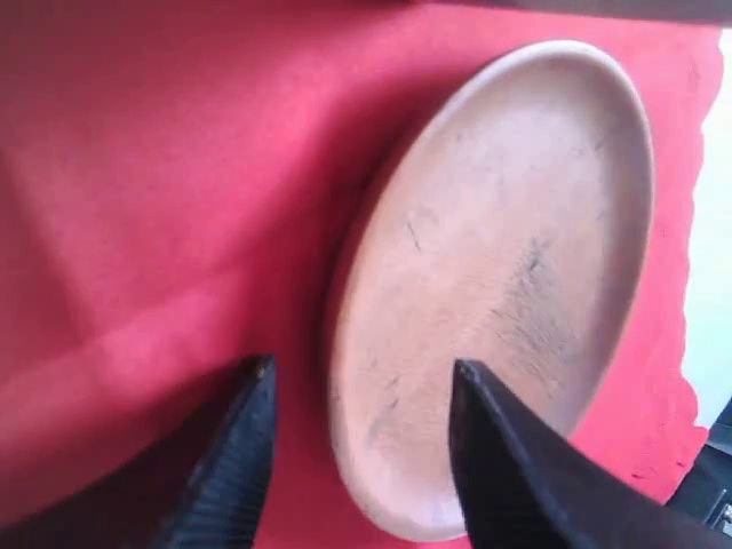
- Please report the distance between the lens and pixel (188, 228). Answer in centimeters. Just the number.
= 10.3
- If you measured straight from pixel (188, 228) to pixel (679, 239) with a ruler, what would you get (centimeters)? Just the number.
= 25.2
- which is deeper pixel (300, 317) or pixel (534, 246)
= pixel (534, 246)
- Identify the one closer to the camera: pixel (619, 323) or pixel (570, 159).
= pixel (570, 159)
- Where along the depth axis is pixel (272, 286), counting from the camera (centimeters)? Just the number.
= 11.8
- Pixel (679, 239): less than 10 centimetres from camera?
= No
